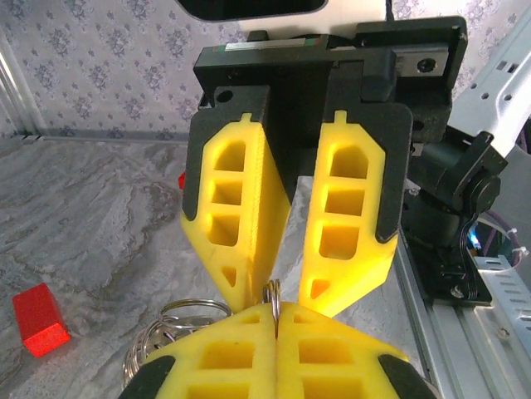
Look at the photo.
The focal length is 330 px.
Going by the hand-eye camera, the hand must shift toward the red block @ <43, 330> down.
For alignment with the red block @ <43, 330>, the direction of travel is left.
Along the tool axis, the red block @ <43, 330> sits beyond the tool tip by 13.7 cm.
